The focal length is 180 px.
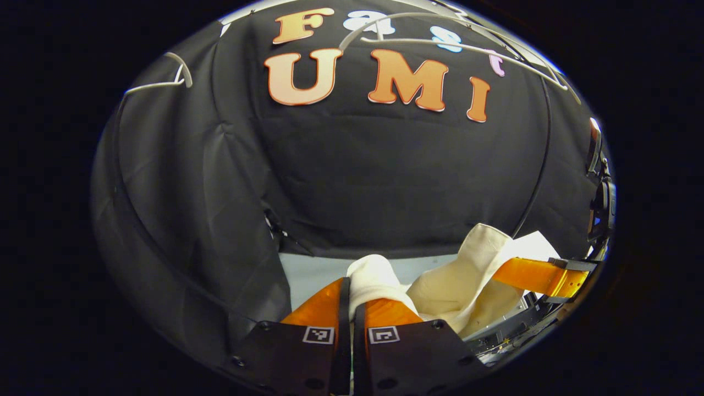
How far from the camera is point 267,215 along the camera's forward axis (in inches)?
41.33

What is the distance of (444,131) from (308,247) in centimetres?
127.1

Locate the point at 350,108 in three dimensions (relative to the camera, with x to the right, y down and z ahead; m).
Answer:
(-0.007, -0.450, 0.655)

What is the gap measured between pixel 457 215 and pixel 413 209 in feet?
1.222

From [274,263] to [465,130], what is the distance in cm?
144.0

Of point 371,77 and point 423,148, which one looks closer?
point 371,77

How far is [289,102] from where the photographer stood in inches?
24.52

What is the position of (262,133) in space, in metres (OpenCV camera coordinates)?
(-0.454, -0.383, 0.742)

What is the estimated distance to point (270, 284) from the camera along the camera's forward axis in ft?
3.015

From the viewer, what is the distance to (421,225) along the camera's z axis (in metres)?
1.115

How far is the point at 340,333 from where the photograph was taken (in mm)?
65

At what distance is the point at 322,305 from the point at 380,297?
0.125ft

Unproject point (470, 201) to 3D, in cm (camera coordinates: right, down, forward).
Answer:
(80.4, 0.5, 100.2)

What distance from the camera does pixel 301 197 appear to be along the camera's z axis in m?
0.989

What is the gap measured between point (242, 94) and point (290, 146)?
0.428m

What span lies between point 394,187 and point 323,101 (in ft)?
1.989

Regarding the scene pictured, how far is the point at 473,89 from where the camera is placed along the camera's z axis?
55.4cm

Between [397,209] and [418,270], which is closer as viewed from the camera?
[397,209]

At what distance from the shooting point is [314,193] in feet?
3.155

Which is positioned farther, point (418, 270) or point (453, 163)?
point (418, 270)

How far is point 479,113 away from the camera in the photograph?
64.3cm

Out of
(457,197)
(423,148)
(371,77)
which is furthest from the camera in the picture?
(457,197)

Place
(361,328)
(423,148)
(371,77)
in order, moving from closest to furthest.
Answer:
(361,328)
(371,77)
(423,148)
